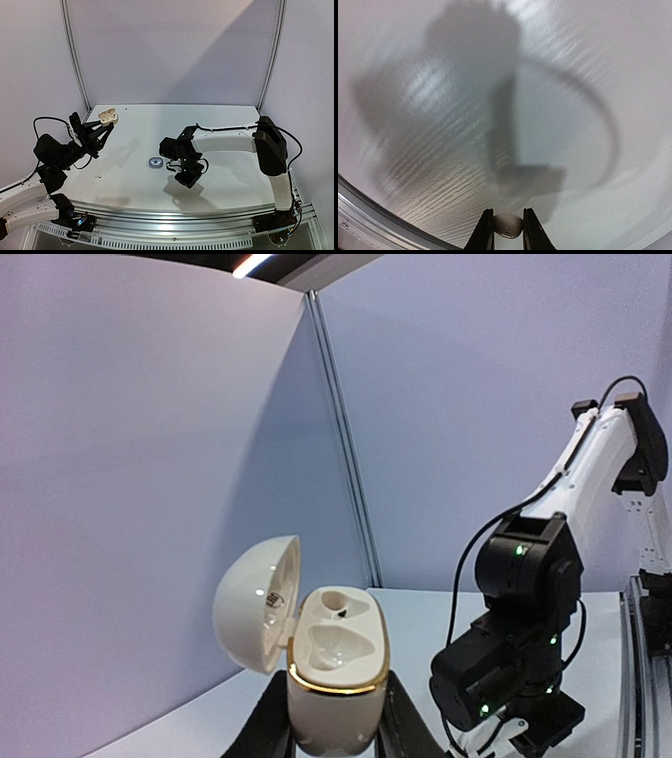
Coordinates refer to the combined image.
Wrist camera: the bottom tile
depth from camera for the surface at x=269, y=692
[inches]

3.0 inches or so.

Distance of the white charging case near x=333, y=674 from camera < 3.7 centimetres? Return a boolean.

false

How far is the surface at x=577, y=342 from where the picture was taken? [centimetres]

59.5 centimetres or so.

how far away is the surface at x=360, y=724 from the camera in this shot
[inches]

It's roughly 2.5 inches from the lens.

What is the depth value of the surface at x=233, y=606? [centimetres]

7.7 centimetres or so.

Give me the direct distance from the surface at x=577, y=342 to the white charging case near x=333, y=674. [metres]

Straight line: 0.840 metres.

